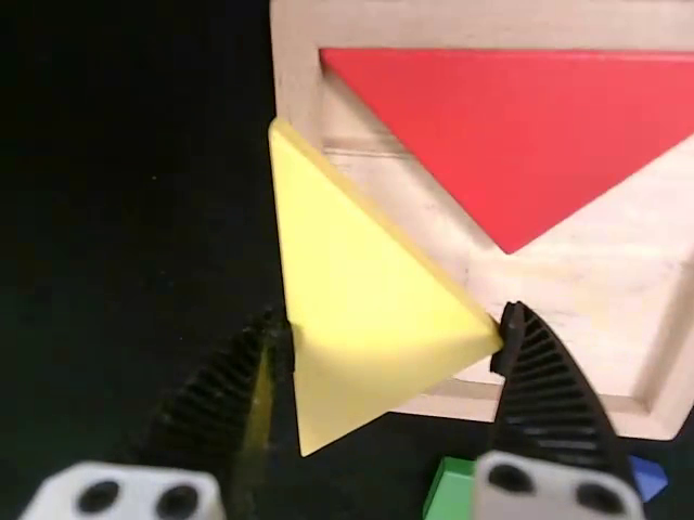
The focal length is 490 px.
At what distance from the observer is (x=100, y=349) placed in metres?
0.178

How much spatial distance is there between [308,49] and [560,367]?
90 mm

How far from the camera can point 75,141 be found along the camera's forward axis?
0.138 meters

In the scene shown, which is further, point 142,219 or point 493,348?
point 142,219

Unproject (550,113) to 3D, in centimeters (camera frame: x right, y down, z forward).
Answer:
(5.1, -3.4, 12.1)

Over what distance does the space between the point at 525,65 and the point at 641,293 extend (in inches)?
3.22

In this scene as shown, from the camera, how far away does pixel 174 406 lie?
0.092 meters

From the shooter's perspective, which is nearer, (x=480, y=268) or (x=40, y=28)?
(x=40, y=28)

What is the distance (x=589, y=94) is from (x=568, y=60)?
10 millimetres

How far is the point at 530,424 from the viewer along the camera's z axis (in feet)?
0.286

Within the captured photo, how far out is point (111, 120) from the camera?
135mm

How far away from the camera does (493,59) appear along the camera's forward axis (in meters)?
0.116

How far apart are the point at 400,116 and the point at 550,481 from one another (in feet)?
0.282

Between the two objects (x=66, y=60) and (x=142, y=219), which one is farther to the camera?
(x=142, y=219)

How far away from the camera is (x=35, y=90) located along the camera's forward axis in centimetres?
13.2

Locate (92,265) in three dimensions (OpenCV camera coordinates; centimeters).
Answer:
(-8.0, 0.4, 15.9)

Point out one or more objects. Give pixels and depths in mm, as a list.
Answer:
- yellow triangle [358,315]: 115 mm
- red triangle [521,130]: 124 mm

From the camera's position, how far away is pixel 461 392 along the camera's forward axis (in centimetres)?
17.6
